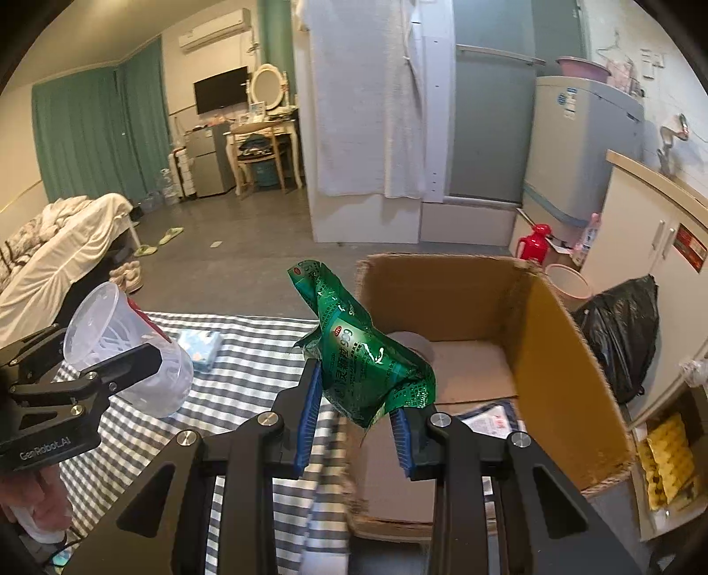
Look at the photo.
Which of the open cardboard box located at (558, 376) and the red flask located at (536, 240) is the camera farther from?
red flask
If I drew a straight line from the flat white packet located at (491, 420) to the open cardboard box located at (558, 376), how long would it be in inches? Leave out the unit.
3.5
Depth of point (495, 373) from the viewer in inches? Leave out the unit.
13.0
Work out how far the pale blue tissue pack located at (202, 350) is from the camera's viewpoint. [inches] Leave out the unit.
12.2
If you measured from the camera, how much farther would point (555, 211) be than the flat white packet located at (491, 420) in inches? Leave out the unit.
27.0
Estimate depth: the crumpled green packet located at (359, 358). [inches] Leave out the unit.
4.0
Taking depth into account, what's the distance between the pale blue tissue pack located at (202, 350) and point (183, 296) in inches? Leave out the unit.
47.3
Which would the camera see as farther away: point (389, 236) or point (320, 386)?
point (389, 236)
